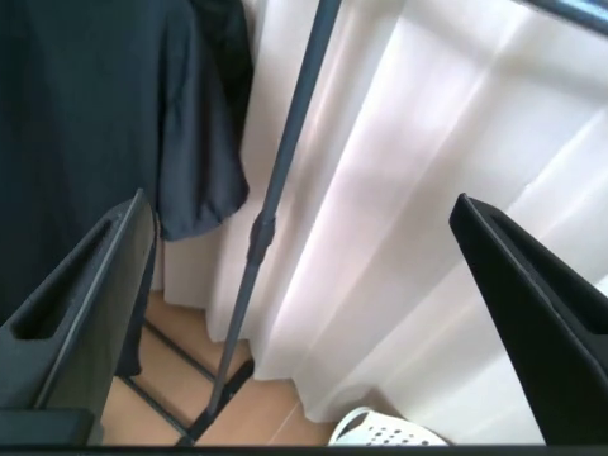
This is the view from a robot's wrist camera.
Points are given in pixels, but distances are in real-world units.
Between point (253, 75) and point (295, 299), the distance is 19 inches.
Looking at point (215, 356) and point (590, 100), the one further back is point (215, 356).
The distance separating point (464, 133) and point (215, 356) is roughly 37 inches.
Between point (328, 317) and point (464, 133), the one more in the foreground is point (464, 133).
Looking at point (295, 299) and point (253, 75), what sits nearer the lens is point (253, 75).
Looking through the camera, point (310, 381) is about 44 inches away.
